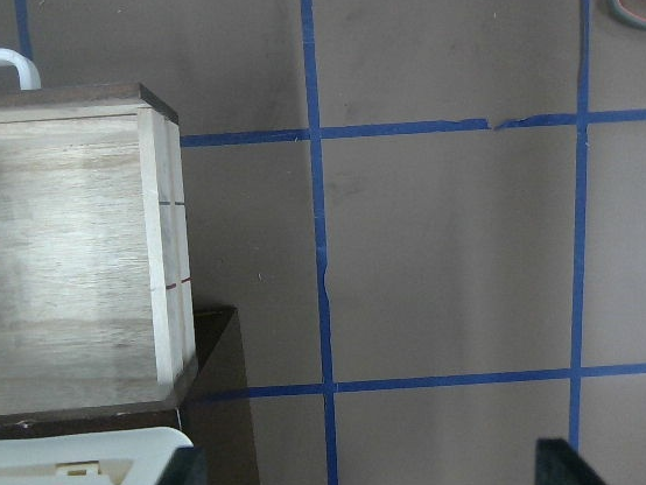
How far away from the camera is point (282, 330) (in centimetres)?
50.7

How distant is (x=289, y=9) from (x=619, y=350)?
0.436 metres

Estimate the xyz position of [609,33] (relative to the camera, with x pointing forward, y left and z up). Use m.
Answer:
(0.471, -0.248, 0.181)

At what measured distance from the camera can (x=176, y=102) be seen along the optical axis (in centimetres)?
47.7

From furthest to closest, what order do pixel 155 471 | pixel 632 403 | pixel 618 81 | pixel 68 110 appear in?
1. pixel 632 403
2. pixel 618 81
3. pixel 68 110
4. pixel 155 471

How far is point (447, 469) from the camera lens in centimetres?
52.8

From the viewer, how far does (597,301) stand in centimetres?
50.6

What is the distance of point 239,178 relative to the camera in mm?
486

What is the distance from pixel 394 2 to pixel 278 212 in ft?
0.675

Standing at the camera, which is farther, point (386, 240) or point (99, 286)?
point (386, 240)

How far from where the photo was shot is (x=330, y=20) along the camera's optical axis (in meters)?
0.467

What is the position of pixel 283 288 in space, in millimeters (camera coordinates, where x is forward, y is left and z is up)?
(501, 36, -43)

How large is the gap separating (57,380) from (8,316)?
5.6 cm

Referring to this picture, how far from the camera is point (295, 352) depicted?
510 mm

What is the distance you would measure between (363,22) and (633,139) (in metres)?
0.262

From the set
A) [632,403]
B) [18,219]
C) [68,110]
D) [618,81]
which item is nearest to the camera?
[68,110]

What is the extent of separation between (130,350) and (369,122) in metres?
0.272

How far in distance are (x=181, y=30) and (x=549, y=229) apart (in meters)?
0.370

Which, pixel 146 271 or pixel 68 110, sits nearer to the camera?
pixel 68 110

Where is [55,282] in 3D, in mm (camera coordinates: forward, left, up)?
(374, 185, -28)

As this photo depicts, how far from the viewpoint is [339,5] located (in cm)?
46.5

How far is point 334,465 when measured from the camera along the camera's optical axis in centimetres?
52.7

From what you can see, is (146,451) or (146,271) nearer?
(146,451)
